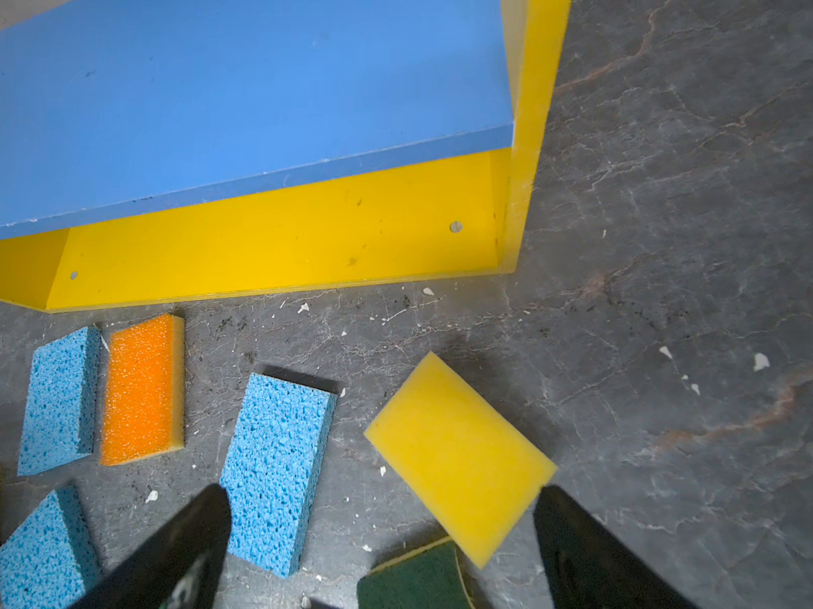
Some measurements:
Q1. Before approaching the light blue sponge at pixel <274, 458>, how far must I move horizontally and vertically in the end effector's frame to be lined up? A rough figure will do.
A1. The in-plane displacement from the gripper axis to the light blue sponge at pixel <274, 458> amounts to 8cm left and 13cm down.

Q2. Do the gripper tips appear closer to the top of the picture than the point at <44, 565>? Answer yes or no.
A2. Yes.

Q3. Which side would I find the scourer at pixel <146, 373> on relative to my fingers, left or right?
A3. The lateral correction needed for the scourer at pixel <146, 373> is to the left.

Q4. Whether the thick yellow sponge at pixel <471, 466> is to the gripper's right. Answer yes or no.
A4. Yes.

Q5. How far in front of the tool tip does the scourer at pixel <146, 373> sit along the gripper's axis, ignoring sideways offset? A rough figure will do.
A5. In the pointing direction, the distance still to close between the jaws and the scourer at pixel <146, 373> is 19cm.

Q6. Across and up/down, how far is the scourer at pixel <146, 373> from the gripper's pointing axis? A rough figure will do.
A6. To line the gripper up with the scourer at pixel <146, 373> in its own frame, it should move 21cm left and 10cm down.

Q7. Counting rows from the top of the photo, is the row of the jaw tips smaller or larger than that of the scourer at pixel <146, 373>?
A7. The row number is larger for the jaw tips.

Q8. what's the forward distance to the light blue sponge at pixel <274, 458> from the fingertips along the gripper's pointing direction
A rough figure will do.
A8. In the gripper's forward direction, the gap from the tips to the light blue sponge at pixel <274, 458> measures 12cm.

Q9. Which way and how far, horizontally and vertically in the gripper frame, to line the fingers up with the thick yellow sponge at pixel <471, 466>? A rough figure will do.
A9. To center the thick yellow sponge at pixel <471, 466> on the tool axis, the gripper moves 5cm right and 9cm down.

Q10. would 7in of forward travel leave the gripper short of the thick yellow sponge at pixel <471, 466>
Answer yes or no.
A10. No.

